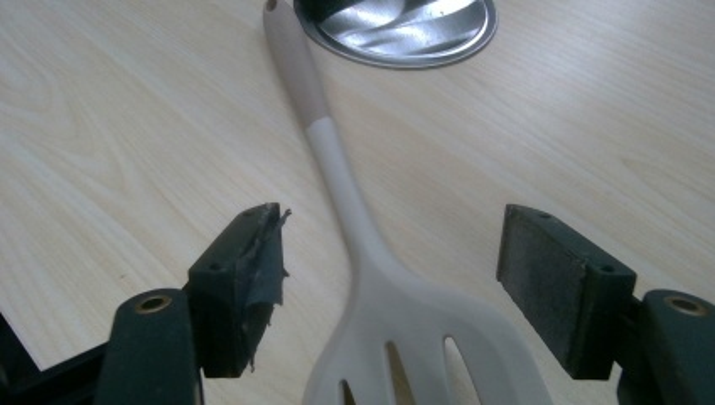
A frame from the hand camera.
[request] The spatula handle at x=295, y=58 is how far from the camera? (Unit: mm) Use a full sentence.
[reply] The z-distance from the camera to the spatula handle at x=295, y=58 is 224 mm.
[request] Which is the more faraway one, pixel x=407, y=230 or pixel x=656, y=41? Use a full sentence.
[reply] In terms of distance to the camera, between pixel x=407, y=230 and pixel x=656, y=41 the larger belongs to pixel x=656, y=41.
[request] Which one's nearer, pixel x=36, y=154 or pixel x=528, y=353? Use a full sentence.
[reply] Of pixel x=528, y=353 and pixel x=36, y=154, the one nearer the lens is pixel x=528, y=353.
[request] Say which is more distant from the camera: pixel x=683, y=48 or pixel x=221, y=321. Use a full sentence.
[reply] Of pixel x=683, y=48 and pixel x=221, y=321, the more distant from the viewpoint is pixel x=683, y=48.
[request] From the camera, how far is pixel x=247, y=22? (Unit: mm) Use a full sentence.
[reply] The camera sees pixel x=247, y=22 at a depth of 247 mm.
